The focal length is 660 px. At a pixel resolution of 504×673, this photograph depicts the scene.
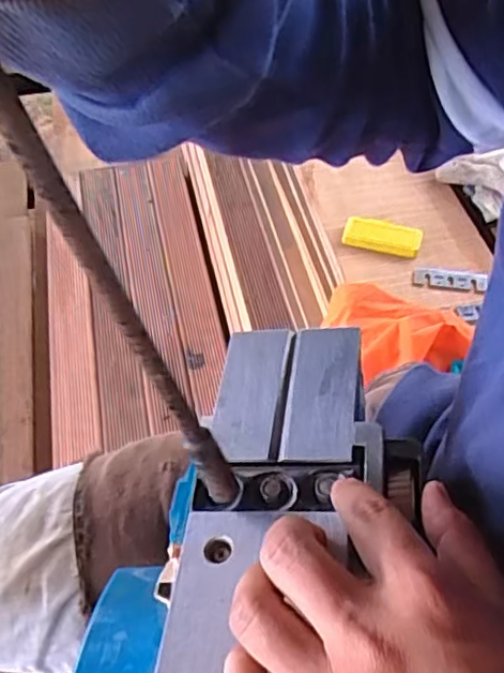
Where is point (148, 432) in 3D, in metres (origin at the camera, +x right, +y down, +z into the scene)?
(-0.160, 0.149, 1.013)

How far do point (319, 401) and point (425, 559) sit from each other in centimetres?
12.6

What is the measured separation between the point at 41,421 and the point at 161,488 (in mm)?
696

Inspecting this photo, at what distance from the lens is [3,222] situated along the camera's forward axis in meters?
1.34

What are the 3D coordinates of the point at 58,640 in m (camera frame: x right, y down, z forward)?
(-0.110, 0.172, 0.366)

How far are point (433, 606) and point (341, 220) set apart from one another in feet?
2.13

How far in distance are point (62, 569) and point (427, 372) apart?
0.895 feet

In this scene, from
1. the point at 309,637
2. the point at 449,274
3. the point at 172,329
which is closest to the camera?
the point at 309,637

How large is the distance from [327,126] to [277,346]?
0.401 ft

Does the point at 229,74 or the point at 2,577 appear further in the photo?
the point at 2,577

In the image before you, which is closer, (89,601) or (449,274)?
(89,601)

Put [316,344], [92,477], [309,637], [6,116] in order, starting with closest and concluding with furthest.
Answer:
[6,116] → [309,637] → [316,344] → [92,477]

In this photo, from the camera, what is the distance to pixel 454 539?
0.845ft

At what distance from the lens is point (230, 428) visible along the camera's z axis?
0.33m

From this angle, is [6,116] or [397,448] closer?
[6,116]

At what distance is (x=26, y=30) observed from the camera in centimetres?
17.2

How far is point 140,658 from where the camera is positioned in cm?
26.9

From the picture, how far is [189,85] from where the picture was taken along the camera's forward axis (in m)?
0.20

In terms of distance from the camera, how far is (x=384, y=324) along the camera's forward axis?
699 millimetres

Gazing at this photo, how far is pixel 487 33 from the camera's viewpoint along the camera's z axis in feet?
0.96

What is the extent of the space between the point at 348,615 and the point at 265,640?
29mm

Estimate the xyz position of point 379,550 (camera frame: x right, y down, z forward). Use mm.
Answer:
(45, 76, 229)

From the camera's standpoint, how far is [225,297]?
1.03m
